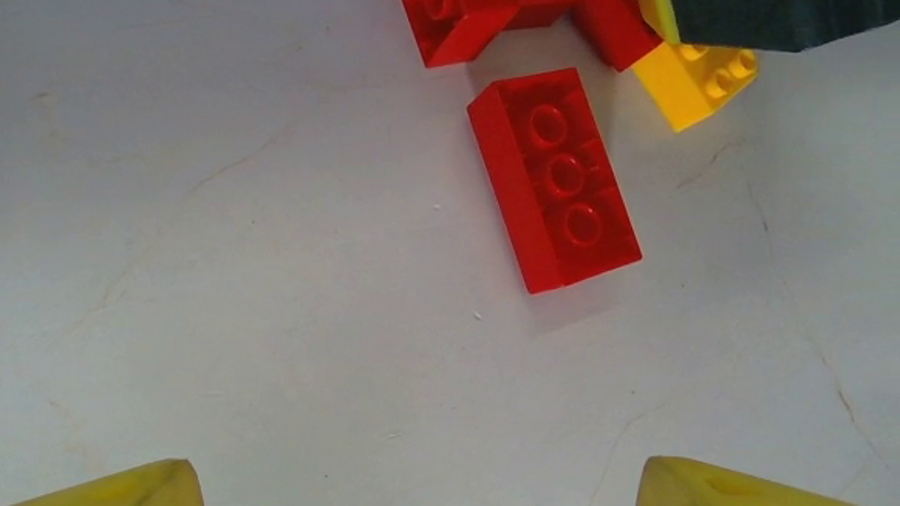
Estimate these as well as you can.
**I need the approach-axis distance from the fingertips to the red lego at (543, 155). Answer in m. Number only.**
0.111

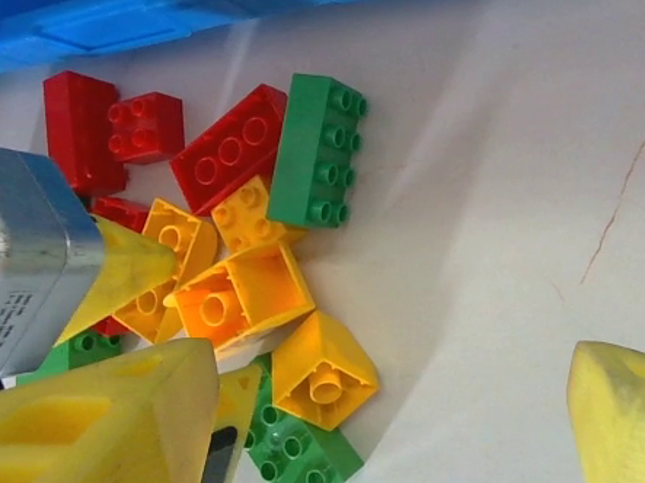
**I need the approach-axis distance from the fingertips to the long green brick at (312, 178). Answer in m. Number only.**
0.138

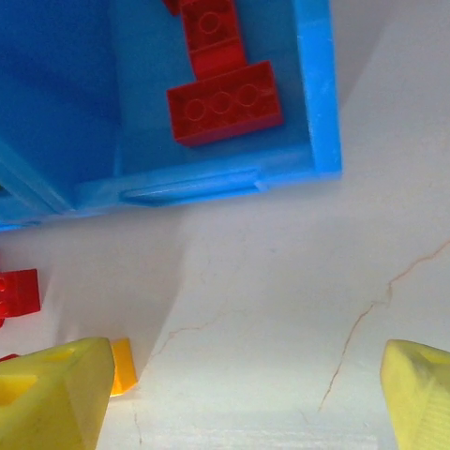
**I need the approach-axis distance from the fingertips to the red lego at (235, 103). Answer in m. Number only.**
0.150

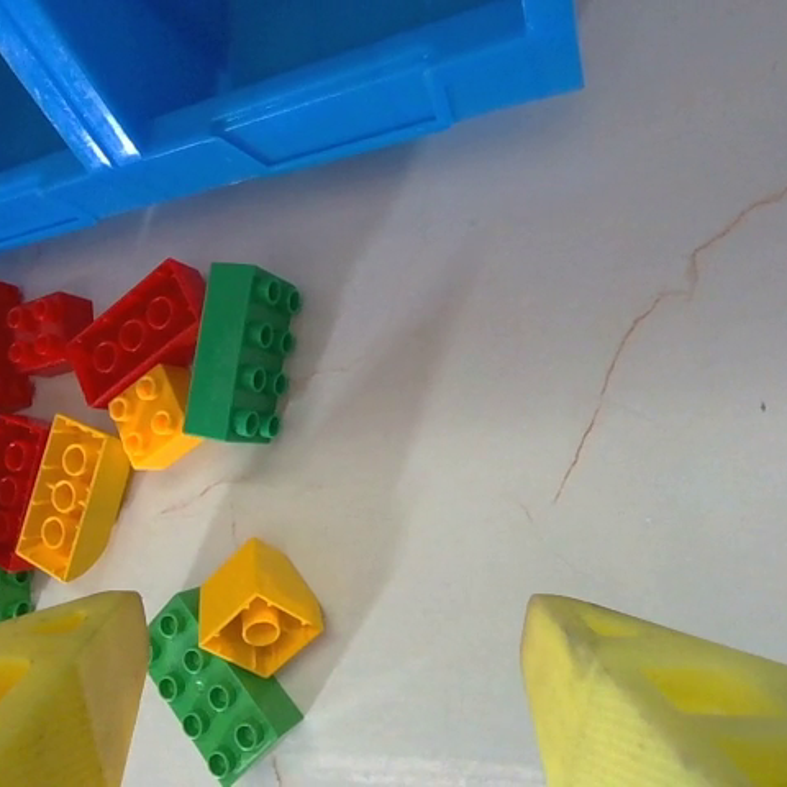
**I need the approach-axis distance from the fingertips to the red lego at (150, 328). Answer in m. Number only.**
0.174

